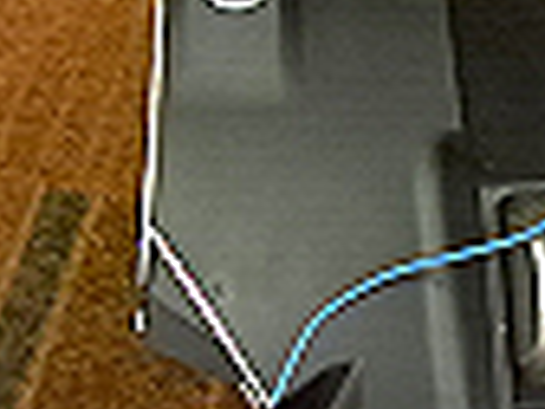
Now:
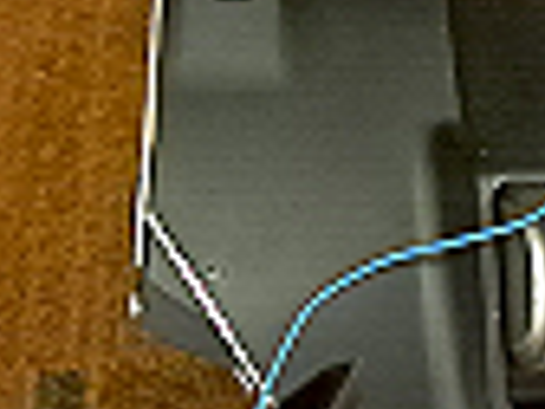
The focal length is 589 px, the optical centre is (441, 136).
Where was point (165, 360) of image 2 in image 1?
hidden
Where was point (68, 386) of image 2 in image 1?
[70, 205]
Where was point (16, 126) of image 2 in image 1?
out of view
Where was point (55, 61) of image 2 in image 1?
out of view
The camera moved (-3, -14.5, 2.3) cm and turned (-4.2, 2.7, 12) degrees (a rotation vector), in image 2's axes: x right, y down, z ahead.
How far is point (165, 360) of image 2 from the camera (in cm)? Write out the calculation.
Match in image 1: hidden, so can't triangulate
Depth by eye ~ 64.2 cm
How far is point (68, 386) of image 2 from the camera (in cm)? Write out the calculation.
Match in image 1: (70, 205)
Lens distortion: small
With the camera's turn undone = (70, 205) rotated by (4.2, -2.7, -12) degrees = (53, 243)
Parallax in y = 243 - 386 = -143 px
Pixels from centre = 243 - 136 = 107 px
Depth = (focal length * move down - pixels from centre * move ahead) / parallax = (589 * (-14.5) - 107 * 2.3) / (-143) = (-8540.5 - 246.1) / (-143) = -8786.6 / (-143) = 61.4 cm
